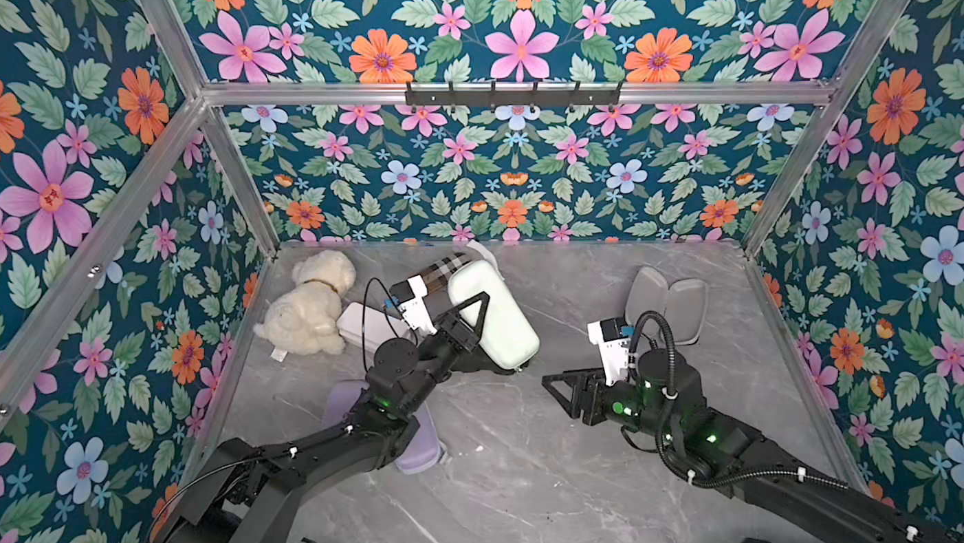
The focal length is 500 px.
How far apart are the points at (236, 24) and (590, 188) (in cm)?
75.4
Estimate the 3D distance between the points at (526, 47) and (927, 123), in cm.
64.6
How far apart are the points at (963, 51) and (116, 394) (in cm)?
135.3
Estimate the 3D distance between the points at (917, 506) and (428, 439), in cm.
80.5
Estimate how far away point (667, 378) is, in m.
0.57
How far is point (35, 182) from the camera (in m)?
0.64
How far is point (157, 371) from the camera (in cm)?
86.7
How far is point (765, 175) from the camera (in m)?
1.12
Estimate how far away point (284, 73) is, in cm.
93.3
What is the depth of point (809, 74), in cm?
94.0
